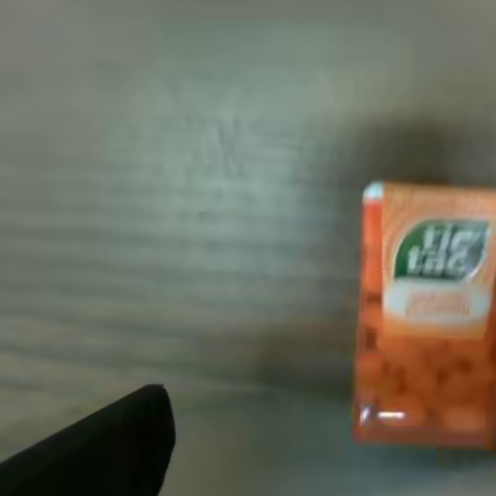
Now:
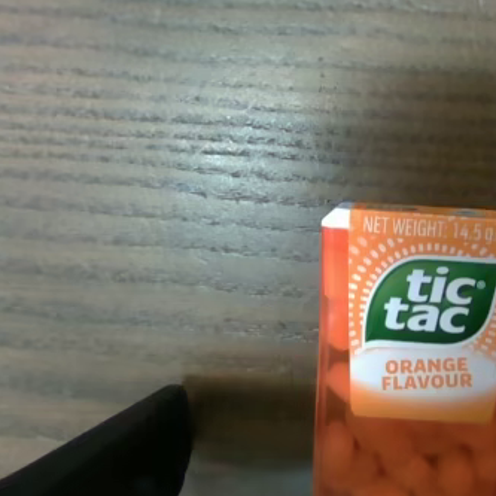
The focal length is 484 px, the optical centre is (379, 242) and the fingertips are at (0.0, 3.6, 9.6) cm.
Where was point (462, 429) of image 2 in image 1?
[463, 344]
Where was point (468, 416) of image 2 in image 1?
[467, 334]
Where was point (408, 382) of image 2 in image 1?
[425, 309]
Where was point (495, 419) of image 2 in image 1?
[486, 337]
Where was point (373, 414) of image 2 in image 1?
[400, 333]
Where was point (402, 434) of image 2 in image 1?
[421, 347]
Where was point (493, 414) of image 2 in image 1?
[485, 333]
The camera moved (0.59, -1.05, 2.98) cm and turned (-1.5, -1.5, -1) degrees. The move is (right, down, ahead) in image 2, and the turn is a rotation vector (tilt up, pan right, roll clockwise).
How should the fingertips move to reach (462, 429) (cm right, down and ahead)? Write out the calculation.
In image 1: (463, 344)
Lens distortion: small
Corrected for the turn = (463, 344) rotated by (1.5, 1.5, 1) degrees = (474, 333)
Parallax in y = 333 − 429 = -96 px
Pixels from centre = 333 − 242 = 91 px
Depth = (focal length × move down − pixels from centre × move ahead) / parallax = (484 × (-1.05) − 91 × 2.98) / (-96) = (-508.2 − 271.18) / (-96) = -779.38 / (-96) = 8.1 cm
Right of the camera = (x − centre x) × depth / focal length = (462 − 379) × 8.1 / 484 = 1.4 cm
Down from the camera = (y − centre y) × depth / focal length = (429 − 242) × 8.1 / 484 = 3.1 cm
From the fingertips = (right, down, depth) − fingertips = (1.4, 3.1, 8.1) − (0.0, 3.6, 9.6) = (1.4, -0.5, -1.5) cm
Would closing now pinch that exact spot? maybe
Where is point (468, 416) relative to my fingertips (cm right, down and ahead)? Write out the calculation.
In image 1: (467, 334)
Lens distortion: small
Corrected for the turn = (467, 334) rotated by (1.5, 1.5, 1) degrees = (478, 323)
Parallax in y = 323 − 416 = -93 px
Pixels from centre = 323 − 242 = 81 px
Depth = (focal length × move down − pixels from centre × move ahead) / parallax = (484 × (-1.05) − 81 × 2.98) / (-93) = (-508.2 − 241.38) / (-93) = -749.58 / (-93) = 8.1 cm
Right of the camera = (x − centre x) × depth / focal length = (468 − 379) × 8.1 / 484 = 1.5 cm
Down from the camera = (y − centre y) × depth / focal length = (416 − 242) × 8.1 / 484 = 2.9 cm
From the fingertips = (right, down, depth) − fingertips = (1.5, 2.9, 8.1) − (0.0, 3.6, 9.6) = (1.5, -0.7, -1.5) cm
Would closing now pinch that exact spot? maybe
